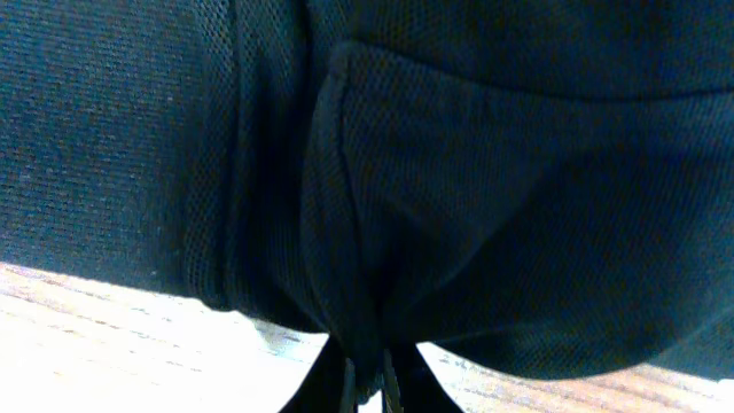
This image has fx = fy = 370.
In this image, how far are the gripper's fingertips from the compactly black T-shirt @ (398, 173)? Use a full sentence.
The gap between the jaw tips and the compactly black T-shirt @ (398, 173) is about 4.4 centimetres.
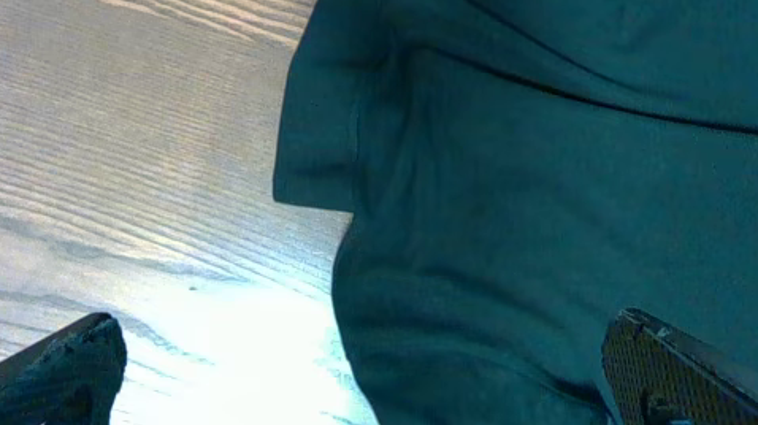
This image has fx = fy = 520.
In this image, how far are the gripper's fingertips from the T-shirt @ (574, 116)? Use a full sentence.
The gap between the jaw tips and the T-shirt @ (574, 116) is about 36.5 centimetres.
